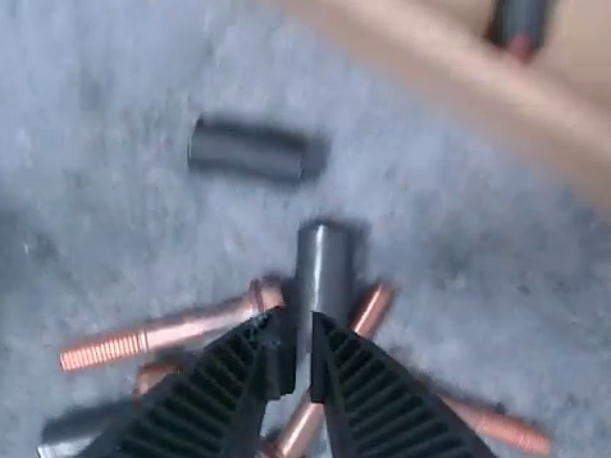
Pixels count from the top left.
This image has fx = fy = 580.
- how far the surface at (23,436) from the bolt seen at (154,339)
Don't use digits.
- Six centimetres.
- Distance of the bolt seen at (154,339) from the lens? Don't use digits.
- Eighteen centimetres.
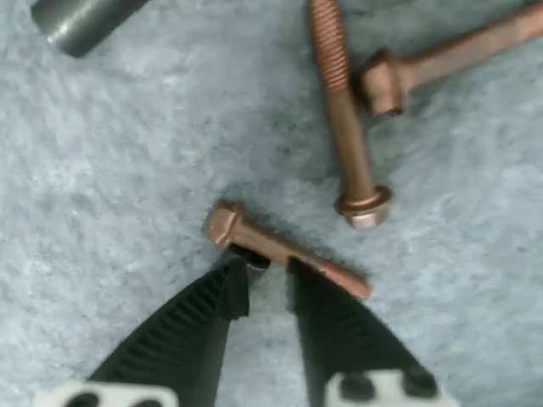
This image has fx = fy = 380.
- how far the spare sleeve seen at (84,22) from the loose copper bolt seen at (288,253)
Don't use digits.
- Ten centimetres.
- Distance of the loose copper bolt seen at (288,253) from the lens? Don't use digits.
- Fifteen centimetres.
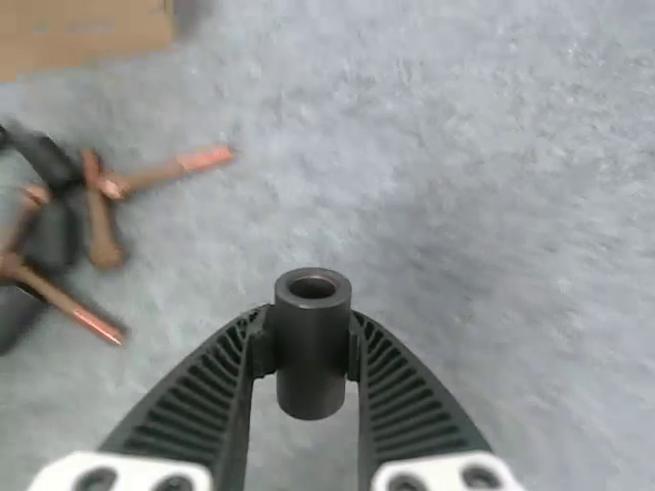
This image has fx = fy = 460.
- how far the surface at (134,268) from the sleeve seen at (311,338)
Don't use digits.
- Eighteen centimetres.
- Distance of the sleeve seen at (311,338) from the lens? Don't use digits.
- Twelve centimetres.
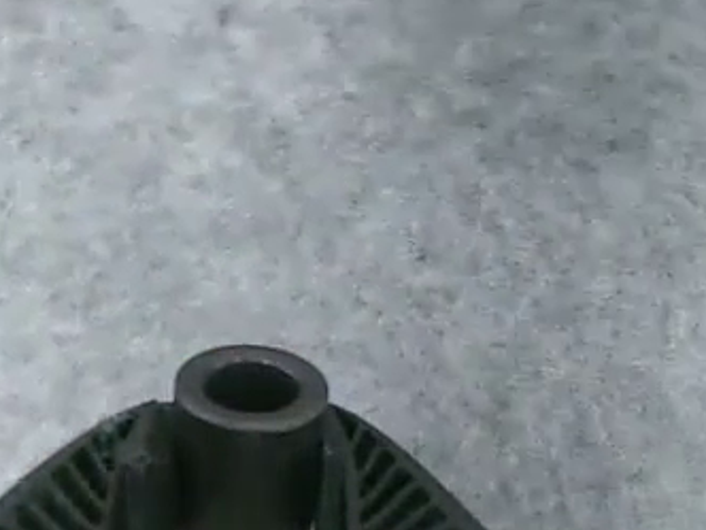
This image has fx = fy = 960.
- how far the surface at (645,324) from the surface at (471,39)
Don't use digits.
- Nine centimetres.
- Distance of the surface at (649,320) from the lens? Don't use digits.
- Twenty-six centimetres.
